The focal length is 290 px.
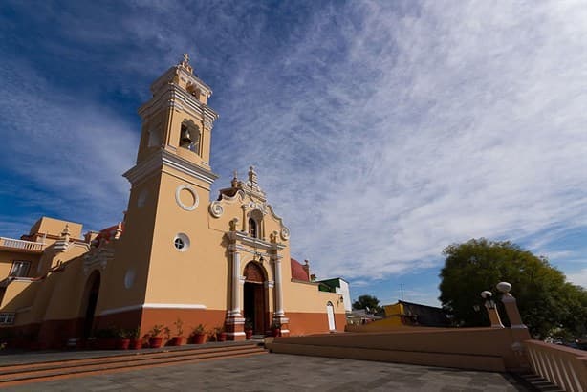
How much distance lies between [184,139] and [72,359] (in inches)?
430

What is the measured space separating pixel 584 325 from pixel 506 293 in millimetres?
30683

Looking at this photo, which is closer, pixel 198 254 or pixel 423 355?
pixel 423 355

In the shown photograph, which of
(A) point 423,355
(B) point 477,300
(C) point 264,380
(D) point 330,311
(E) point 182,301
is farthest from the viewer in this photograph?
(B) point 477,300

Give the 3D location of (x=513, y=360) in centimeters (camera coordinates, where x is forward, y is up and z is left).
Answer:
(672, -388, -518)

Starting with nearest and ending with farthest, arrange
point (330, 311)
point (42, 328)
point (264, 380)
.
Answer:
point (264, 380) < point (42, 328) < point (330, 311)

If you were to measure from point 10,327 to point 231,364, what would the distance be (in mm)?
18500

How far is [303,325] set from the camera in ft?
58.0

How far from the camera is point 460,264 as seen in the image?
87.2 ft

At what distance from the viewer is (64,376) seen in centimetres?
677

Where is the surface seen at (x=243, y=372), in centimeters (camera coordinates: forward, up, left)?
(709, -438, 125)

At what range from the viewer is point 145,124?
16.5 metres

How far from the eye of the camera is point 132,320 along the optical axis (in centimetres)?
1085

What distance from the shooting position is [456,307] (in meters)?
26.2

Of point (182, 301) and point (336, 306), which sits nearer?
point (182, 301)

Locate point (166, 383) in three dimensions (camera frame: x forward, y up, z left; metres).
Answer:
(5.83, -3.83, 2.59)

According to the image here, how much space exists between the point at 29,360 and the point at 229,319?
731 centimetres

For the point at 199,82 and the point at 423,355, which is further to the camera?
the point at 199,82

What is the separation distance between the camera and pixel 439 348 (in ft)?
25.8

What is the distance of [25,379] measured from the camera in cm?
630

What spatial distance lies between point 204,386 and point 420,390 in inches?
158

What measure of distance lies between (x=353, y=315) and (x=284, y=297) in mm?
21976

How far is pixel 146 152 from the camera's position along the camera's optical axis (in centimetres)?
1533
